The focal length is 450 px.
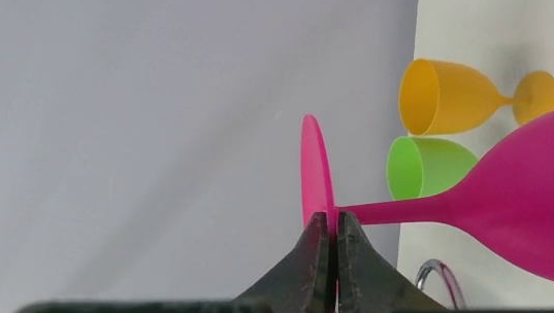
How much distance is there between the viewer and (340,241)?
11.1cm

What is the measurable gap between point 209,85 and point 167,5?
133mm

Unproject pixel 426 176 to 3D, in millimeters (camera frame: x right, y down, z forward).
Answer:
(160, 21, 458)

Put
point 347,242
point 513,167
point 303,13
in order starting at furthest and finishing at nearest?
point 303,13 > point 513,167 > point 347,242

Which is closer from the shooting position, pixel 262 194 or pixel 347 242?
pixel 347 242

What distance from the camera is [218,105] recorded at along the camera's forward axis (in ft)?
2.452

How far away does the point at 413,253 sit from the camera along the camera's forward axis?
796 mm

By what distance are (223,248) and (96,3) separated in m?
0.433

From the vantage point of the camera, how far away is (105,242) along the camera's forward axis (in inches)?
29.72

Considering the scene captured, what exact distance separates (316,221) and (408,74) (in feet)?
1.324

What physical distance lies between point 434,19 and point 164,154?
498mm

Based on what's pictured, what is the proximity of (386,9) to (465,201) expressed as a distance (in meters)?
0.688

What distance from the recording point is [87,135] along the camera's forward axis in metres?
0.716

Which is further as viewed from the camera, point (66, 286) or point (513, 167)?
point (66, 286)

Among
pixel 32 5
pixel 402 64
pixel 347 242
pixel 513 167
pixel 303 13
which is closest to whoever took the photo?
pixel 347 242

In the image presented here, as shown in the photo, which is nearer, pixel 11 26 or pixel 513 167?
pixel 513 167

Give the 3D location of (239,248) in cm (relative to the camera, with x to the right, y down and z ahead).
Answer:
(-6.3, 16.5, 80.8)

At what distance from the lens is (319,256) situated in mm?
100

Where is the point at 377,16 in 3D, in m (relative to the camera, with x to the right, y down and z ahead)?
(0.177, -0.247, 0.772)

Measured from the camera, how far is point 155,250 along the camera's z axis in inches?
30.54

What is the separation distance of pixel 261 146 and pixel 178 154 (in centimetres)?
13.5

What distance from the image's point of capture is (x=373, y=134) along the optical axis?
0.817m

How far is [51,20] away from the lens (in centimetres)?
67.5
